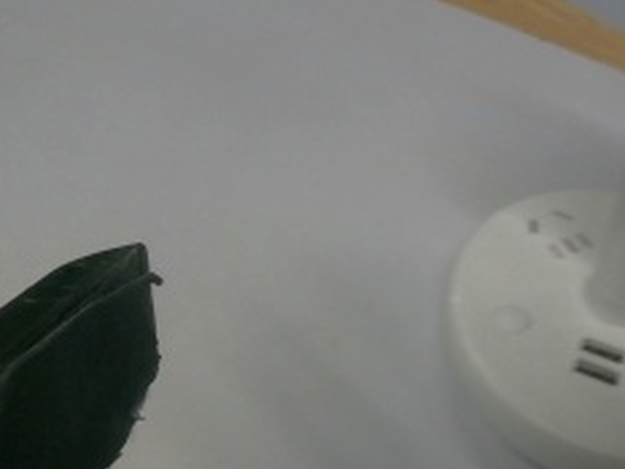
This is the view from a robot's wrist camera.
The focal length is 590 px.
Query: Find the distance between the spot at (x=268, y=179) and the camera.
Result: Around 30.1 centimetres.
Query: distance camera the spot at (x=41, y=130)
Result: It's roughly 35.2 centimetres from the lens.
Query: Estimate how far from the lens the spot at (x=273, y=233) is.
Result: Looks like 27.5 centimetres.
